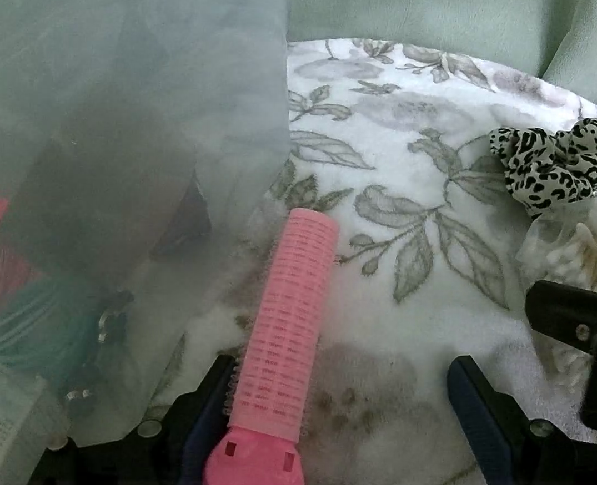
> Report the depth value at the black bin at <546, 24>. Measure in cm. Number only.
black bin not visible
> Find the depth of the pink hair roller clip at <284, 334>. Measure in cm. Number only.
10.3
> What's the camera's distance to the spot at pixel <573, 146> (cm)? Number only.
13.4
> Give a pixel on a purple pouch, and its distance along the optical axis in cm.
purple pouch not found
